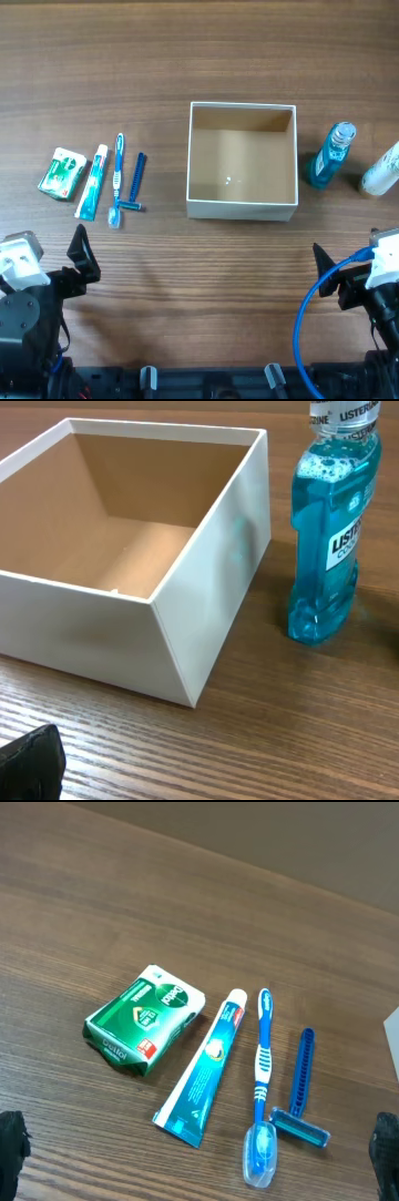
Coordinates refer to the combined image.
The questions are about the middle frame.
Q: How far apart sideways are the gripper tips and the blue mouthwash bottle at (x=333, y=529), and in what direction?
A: 4.2 cm to the right
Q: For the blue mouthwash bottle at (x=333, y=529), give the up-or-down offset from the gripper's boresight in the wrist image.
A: 2.6 cm up
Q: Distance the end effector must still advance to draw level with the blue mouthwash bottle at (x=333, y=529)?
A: 12.6 cm
